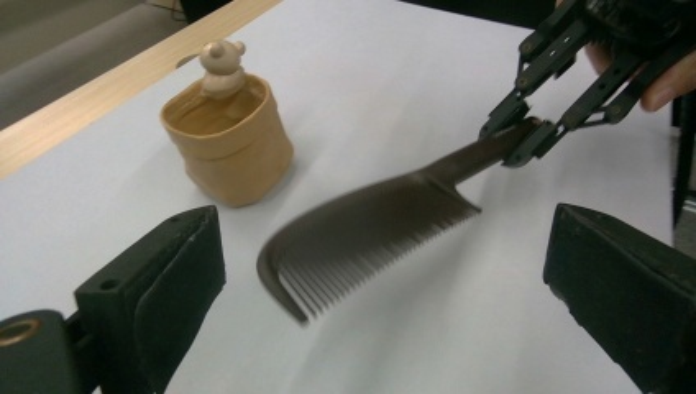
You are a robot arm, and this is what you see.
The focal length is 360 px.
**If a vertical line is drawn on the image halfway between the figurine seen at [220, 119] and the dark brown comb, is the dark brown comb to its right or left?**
Right

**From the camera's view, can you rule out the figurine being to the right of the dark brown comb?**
Yes

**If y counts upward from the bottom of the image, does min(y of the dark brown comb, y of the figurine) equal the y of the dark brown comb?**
Yes

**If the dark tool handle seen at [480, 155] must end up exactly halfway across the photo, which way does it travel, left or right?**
Left

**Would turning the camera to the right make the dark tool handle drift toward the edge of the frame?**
No

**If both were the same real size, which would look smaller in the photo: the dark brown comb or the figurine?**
The figurine

